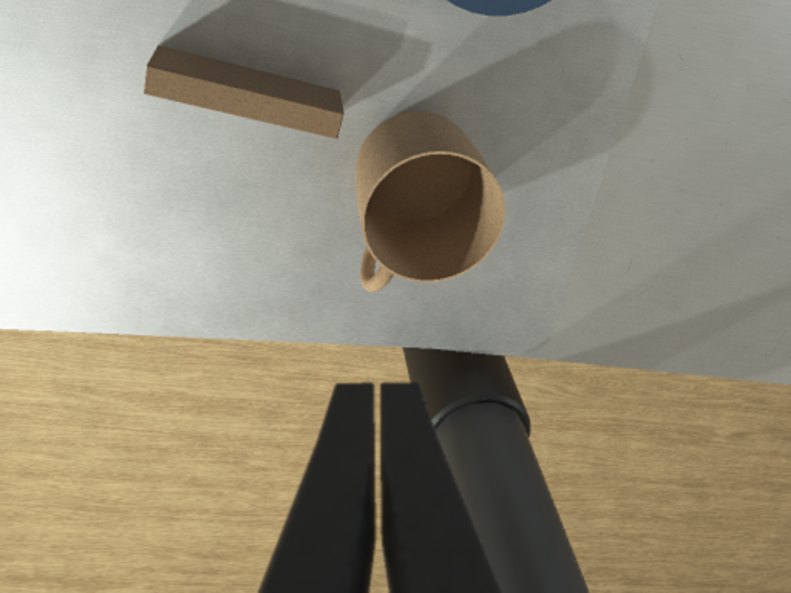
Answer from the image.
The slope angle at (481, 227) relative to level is 89°.
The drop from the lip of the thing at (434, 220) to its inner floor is 7 centimeters.
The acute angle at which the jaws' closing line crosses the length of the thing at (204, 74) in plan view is 16°.
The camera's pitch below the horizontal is 56°.
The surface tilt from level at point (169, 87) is 0°.
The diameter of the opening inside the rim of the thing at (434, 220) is 8 centimeters.
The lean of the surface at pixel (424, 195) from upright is 90°.
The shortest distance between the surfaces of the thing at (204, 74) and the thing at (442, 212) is 2 centimeters.
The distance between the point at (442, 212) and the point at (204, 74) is 18 centimeters.
